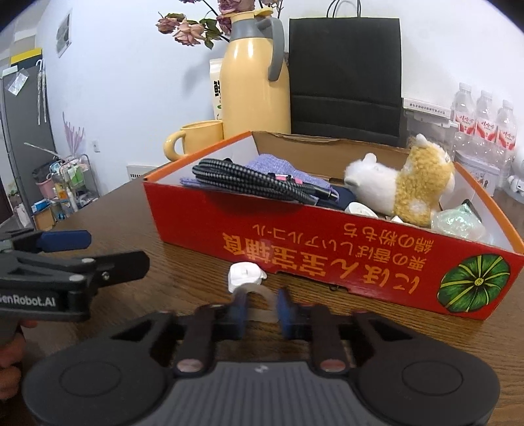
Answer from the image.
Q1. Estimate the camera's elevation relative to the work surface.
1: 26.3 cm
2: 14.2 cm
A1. 2

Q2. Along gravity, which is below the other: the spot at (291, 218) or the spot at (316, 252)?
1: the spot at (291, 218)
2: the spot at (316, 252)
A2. 2

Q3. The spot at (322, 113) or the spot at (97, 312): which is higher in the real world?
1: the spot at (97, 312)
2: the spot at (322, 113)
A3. 2

